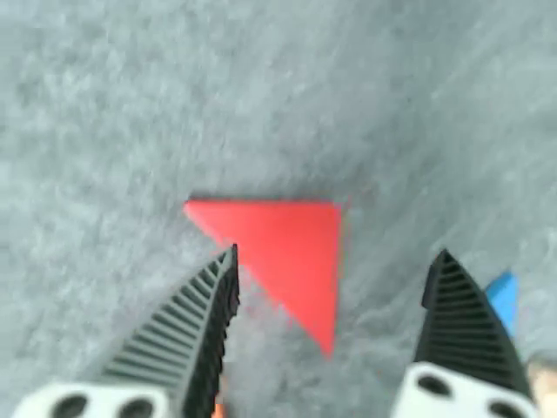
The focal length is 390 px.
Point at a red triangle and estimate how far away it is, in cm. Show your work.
Pixel: (287, 239)
Edges: (257, 279), (333, 204)
Size in the image = √((333 − 257)² + (279 − 204)²) = 107 px
Physical size ≈ 4.9 cm
Depth = focal length × physical size / size in the image = 390 × 4.9 / 107 = 17.9 cm
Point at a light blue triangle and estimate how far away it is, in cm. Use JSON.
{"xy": [501, 293], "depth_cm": 19.2}
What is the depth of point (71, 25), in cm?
15.2
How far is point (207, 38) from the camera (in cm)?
16.0
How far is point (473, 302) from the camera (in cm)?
9.7
